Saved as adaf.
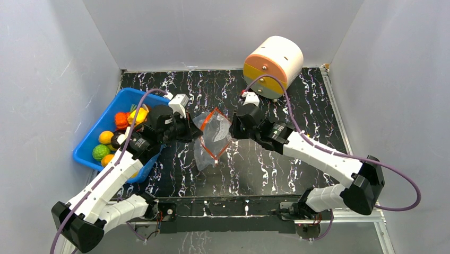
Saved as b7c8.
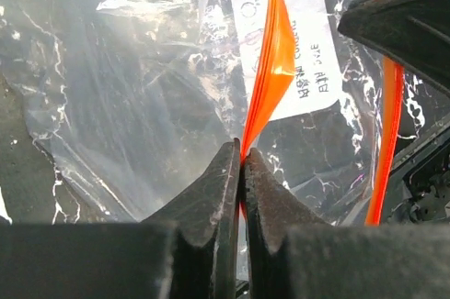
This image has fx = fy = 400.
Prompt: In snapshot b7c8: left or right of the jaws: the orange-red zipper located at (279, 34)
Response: right

